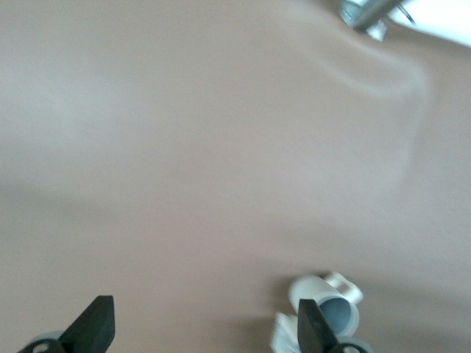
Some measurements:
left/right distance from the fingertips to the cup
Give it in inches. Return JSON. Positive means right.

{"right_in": 7.3}

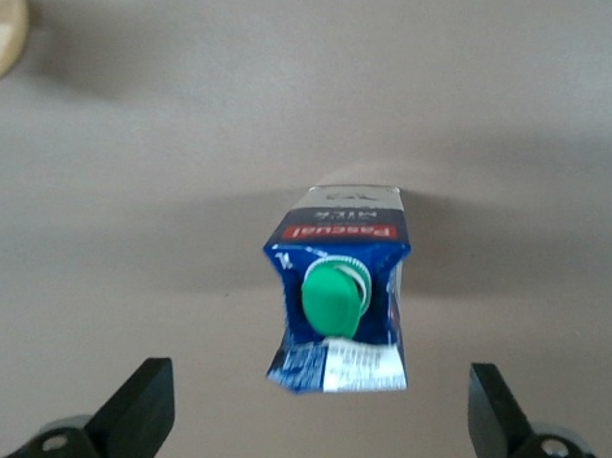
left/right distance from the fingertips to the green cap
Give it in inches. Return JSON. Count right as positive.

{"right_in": 0.1}

